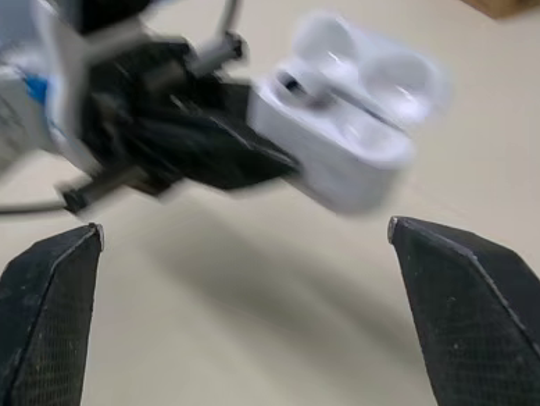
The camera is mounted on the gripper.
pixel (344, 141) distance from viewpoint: 17 centimetres
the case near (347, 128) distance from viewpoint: 17 centimetres
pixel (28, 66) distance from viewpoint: 26 centimetres
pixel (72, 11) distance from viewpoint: 20 centimetres
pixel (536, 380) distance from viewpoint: 7 centimetres
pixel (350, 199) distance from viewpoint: 18 centimetres
